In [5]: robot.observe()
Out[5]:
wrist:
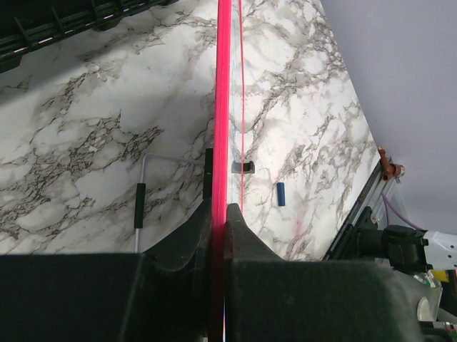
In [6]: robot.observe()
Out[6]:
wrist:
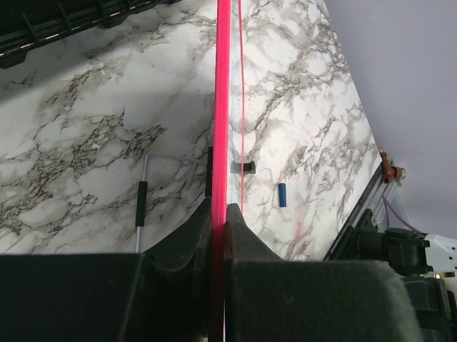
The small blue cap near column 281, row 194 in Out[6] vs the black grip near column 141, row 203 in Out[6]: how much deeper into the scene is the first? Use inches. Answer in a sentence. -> Compared with the black grip near column 141, row 203 in Out[6], the small blue cap near column 281, row 194 in Out[6] is farther from the lens by 6.3 in.
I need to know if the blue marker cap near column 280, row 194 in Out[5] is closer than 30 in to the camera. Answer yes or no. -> Yes.
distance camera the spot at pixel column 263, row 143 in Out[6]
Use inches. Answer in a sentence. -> Along the camera's viewing axis, the spot at pixel column 263, row 143 in Out[6] is 19.0 in out.
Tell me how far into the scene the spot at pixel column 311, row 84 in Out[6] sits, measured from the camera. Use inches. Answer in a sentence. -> The depth of the spot at pixel column 311, row 84 in Out[6] is 23.5 in.
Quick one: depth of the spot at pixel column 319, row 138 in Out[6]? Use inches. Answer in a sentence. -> The spot at pixel column 319, row 138 in Out[6] is at a depth of 23.4 in.
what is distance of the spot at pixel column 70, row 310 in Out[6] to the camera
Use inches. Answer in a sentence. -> From the lens, the spot at pixel column 70, row 310 in Out[6] is about 1.2 in away.
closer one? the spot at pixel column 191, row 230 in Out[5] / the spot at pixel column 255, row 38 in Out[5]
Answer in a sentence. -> Looking at the spot at pixel column 191, row 230 in Out[5] and the spot at pixel column 255, row 38 in Out[5], what sits nearer the lens is the spot at pixel column 191, row 230 in Out[5].
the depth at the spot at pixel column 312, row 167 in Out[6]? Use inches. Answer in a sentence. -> The camera is separated from the spot at pixel column 312, row 167 in Out[6] by 22.4 in.
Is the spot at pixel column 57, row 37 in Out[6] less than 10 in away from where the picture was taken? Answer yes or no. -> Yes.
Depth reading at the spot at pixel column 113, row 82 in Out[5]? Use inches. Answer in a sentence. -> From where the picture was taken, the spot at pixel column 113, row 82 in Out[5] is about 12.9 in away.
